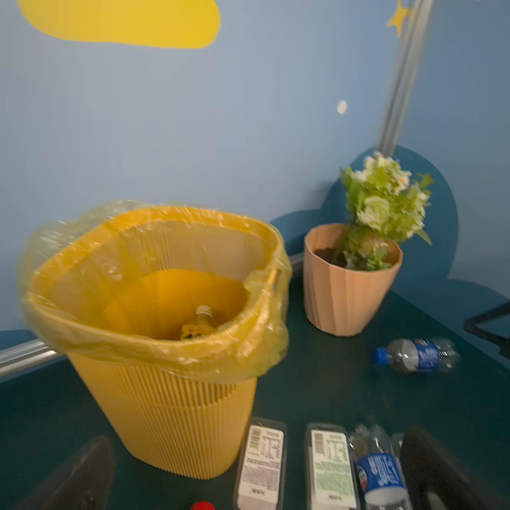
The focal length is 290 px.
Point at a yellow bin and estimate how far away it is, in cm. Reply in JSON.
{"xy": [111, 298], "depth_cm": 37.4}
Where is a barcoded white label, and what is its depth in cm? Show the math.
Pixel: (259, 485)
Endpoints: (243, 460), (281, 467)
Span in pixels = sqrt((281 - 243)**2 + (467 - 460)**2) = 39 px
True span ~ 5.4 cm
Distance from the camera = focal length * true span / span in pixels = 290 * 5.4 / 39 = 40.2 cm
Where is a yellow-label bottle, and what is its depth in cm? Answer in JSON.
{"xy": [196, 326], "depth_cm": 44.1}
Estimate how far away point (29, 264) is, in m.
0.278
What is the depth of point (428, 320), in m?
0.720
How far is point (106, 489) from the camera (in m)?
0.089
